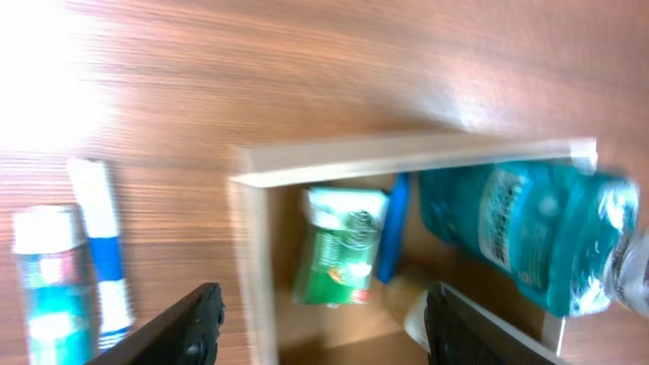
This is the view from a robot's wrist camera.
If the wrist camera were rolled a full turn about its viewing axis before the shot, which side of the teal bottle @ (539,216) would the toothbrush @ (88,171) appear on, right or left? Left.
Suppose I mirror this picture across its horizontal axis. Would the teal bottle @ (539,216) then appear on the right or left? Right.
